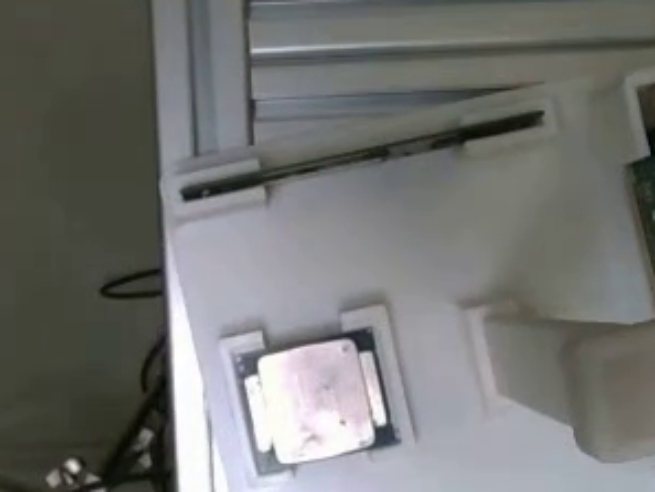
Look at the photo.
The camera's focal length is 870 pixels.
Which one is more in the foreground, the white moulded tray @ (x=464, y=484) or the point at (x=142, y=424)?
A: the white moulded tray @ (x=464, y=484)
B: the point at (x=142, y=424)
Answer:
A
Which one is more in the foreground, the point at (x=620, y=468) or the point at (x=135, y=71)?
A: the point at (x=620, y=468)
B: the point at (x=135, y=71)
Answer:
A
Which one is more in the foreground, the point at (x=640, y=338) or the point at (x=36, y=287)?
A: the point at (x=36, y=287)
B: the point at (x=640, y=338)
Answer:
B
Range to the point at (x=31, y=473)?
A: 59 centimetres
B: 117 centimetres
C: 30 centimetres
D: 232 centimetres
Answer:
B
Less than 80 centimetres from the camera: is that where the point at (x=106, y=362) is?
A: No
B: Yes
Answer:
A
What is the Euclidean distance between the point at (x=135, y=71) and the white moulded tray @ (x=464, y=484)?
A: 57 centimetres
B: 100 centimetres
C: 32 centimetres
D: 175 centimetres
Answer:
B
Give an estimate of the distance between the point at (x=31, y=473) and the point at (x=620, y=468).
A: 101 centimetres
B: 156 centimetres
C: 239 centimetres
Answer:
A
